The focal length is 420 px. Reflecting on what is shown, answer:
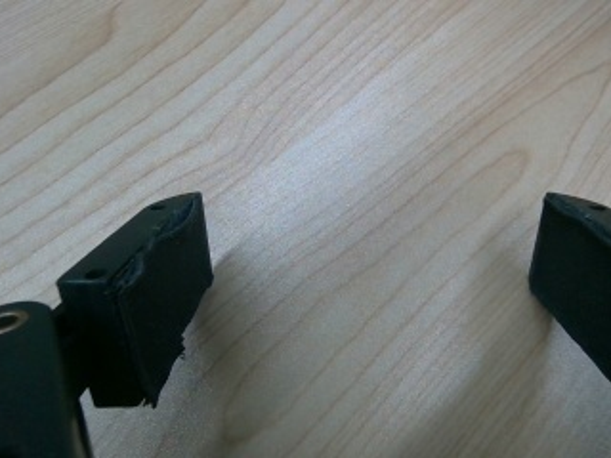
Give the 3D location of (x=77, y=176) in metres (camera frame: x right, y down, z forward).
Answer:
(-0.063, -0.015, 0.121)

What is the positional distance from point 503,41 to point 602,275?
3.72 inches

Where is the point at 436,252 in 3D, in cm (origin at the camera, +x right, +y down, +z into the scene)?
(3.4, 0.6, 10.5)

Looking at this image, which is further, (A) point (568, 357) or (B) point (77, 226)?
(B) point (77, 226)

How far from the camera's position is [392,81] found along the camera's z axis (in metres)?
0.128

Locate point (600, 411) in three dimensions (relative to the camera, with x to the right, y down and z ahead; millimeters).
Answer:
(67, 41, 87)

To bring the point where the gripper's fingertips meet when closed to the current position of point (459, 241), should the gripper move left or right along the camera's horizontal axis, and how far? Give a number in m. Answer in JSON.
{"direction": "right", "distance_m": 0.020}

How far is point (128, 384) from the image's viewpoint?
0.067 m

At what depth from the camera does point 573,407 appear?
0.088m

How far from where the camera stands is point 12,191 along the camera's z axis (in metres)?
0.120

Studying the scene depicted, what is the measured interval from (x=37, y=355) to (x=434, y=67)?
0.408 ft

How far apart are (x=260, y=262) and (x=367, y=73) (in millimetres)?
69

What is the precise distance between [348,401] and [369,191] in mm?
54

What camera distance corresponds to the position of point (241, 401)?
0.310 feet

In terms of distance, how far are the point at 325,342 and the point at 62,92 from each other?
0.111m

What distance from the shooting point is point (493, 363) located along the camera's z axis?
93 mm

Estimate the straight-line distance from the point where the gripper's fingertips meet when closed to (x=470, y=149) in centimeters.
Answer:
3.7

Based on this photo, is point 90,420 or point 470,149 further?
point 470,149

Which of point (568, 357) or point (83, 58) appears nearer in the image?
point (568, 357)

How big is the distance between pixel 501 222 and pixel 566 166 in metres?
0.028

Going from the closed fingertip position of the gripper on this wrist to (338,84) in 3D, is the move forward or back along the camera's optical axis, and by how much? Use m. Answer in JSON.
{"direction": "forward", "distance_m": 0.018}

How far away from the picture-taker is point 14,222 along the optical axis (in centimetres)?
11.6

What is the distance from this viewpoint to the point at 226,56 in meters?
0.136

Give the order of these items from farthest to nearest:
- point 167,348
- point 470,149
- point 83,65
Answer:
point 83,65 > point 470,149 > point 167,348

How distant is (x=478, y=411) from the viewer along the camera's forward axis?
0.090 meters

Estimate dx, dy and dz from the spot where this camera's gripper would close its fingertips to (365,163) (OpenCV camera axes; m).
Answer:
(-0.003, -0.021, 0.006)

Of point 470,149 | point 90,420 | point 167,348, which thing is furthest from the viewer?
point 470,149
